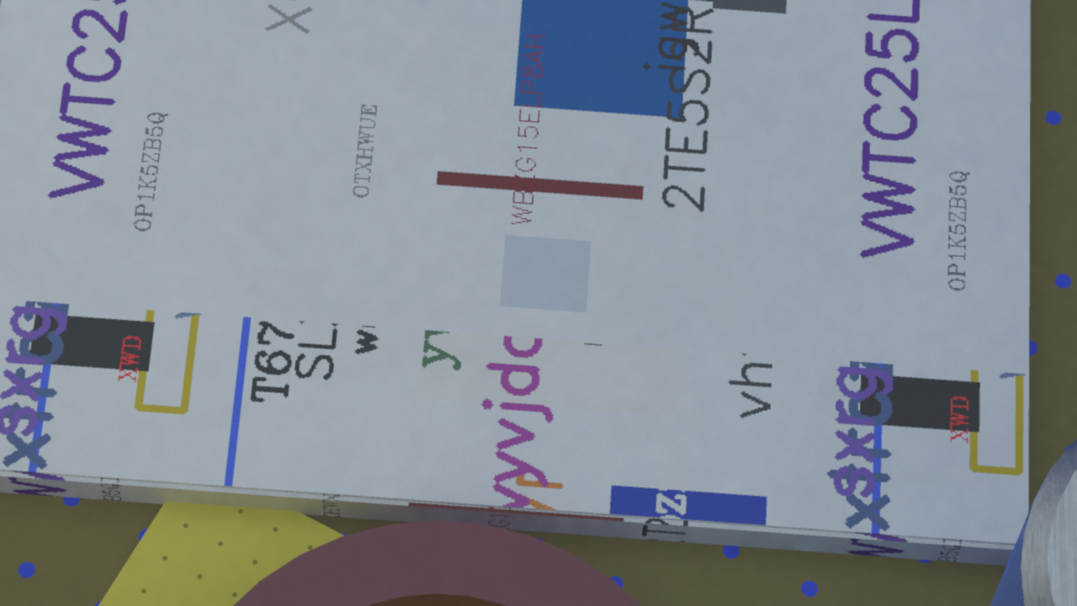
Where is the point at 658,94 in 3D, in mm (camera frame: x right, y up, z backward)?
(26, 45, -758)

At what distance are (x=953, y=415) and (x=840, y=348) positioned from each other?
0.090 ft

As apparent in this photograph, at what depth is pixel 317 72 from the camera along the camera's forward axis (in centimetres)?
75.8

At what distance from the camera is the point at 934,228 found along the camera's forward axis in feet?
2.448

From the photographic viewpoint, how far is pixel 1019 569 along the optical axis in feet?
1.996

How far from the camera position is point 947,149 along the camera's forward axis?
0.755 metres

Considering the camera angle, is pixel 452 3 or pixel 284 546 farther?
pixel 452 3

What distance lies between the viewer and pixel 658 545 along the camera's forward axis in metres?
0.723

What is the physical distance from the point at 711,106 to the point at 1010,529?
11.4cm

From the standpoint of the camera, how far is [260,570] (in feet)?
2.348

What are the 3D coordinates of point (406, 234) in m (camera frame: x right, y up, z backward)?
(-0.028, 0.014, -0.741)

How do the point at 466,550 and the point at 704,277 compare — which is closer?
the point at 466,550

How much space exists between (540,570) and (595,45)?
0.426ft

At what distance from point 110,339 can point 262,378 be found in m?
0.033

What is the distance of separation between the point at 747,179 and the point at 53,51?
15.1cm

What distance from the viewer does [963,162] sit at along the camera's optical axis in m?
0.753

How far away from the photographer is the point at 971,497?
2.360 feet

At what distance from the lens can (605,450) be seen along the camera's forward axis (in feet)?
2.366

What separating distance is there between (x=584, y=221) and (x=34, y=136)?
11.8 cm

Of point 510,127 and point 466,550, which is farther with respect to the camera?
point 510,127

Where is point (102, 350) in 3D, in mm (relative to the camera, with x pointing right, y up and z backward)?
(-90, -10, -727)
